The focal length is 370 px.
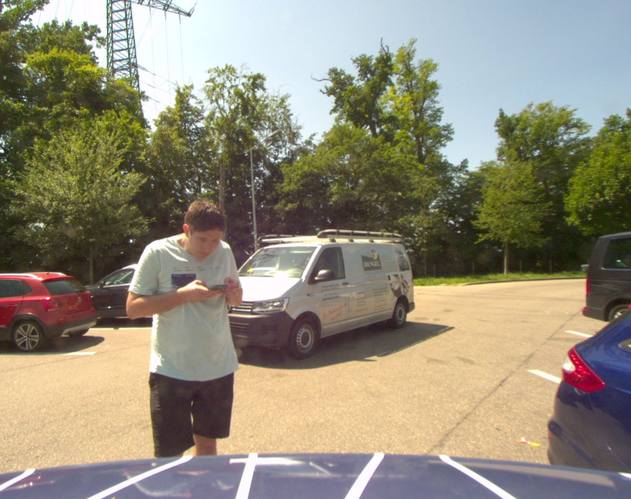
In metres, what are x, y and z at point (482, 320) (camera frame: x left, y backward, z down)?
(-4.23, -10.54, 1.89)

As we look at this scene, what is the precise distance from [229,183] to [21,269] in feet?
52.8

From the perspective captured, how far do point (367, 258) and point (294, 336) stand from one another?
2.62 meters

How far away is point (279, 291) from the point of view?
235 inches

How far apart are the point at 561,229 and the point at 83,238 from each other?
44822mm

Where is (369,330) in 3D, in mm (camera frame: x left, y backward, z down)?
(-992, -7563, 1613)

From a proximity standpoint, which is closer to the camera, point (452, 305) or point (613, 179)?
point (452, 305)

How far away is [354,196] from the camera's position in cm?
2900

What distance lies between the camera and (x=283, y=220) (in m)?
26.6

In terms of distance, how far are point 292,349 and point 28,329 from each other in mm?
4866

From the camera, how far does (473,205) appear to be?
1483 inches

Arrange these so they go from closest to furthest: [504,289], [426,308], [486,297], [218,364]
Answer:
1. [218,364]
2. [426,308]
3. [486,297]
4. [504,289]

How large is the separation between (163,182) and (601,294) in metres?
21.8

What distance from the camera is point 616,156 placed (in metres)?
28.3

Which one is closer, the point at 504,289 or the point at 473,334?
the point at 473,334

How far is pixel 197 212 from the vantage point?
2317cm

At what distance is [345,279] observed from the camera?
7110 mm

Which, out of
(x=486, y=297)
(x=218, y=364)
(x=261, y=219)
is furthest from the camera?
(x=261, y=219)

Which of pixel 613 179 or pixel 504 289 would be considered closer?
pixel 504 289

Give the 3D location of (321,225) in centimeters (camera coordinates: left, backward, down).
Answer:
(-21, -2843, -177)

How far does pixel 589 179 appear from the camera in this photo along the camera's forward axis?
29697 millimetres

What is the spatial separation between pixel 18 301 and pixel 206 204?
21.5 m

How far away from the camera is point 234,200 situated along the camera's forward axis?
2888 centimetres
